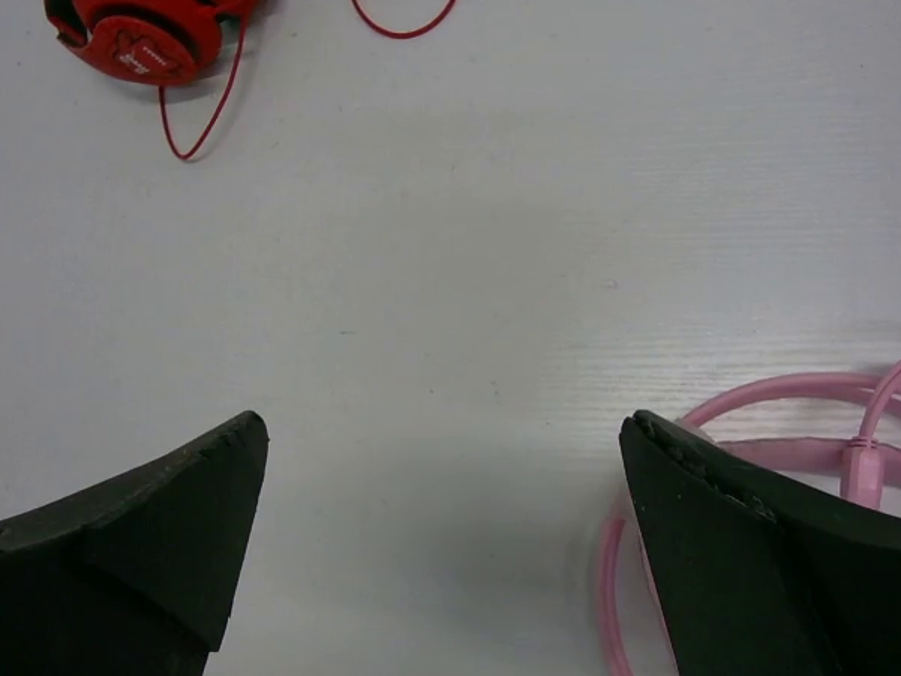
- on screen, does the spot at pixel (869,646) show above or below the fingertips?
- In the image, the spot at pixel (869,646) is below the fingertips.
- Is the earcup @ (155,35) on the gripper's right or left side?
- I'd say left.
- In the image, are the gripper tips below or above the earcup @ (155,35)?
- In the image, the gripper tips are below the earcup @ (155,35).
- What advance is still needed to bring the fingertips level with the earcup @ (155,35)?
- 28.8 cm or so.
